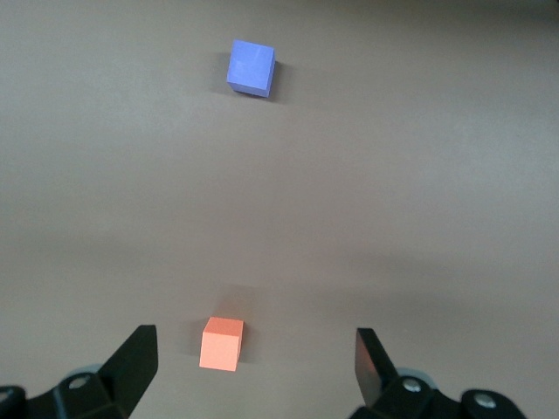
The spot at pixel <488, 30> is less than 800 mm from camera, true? Yes
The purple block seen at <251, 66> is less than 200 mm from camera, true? No
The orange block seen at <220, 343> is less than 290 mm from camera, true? No
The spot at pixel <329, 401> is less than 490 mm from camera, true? No
